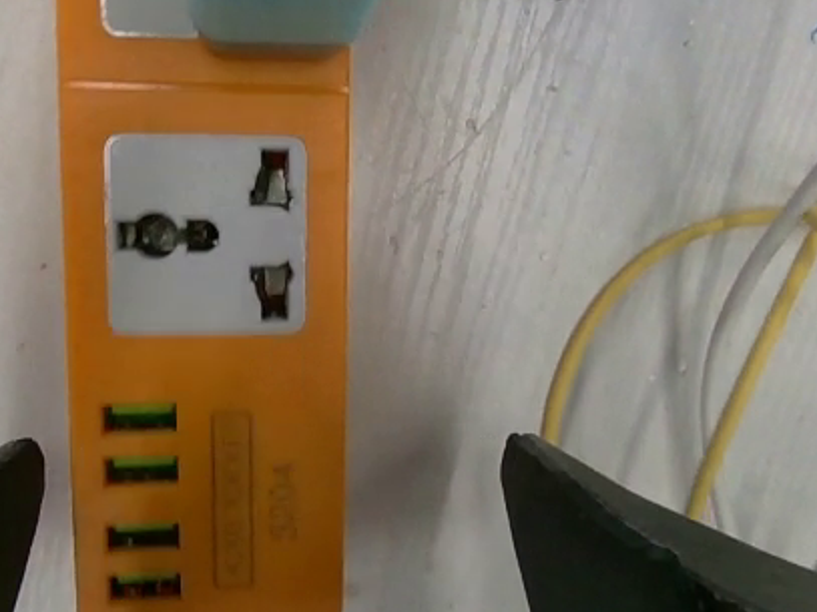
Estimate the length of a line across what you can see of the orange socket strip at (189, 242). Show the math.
Actual span: about 4.7 cm
Endpoints: (64, 246), (345, 238)
Span in the image = sqrt((345 - 64)^2 + (246 - 238)^2) = 281 px
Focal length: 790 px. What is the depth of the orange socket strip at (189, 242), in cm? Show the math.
Depth = focal length * actual span / span in the image = 790 * 4.7 / 281 = 13.2 cm
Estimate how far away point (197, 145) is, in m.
0.130
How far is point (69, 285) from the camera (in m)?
0.131
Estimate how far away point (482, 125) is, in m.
0.165
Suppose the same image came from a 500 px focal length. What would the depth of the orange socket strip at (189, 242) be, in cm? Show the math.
Depth = focal length * actual span / span in the image = 500 * 4.7 / 281 = 8.4 cm
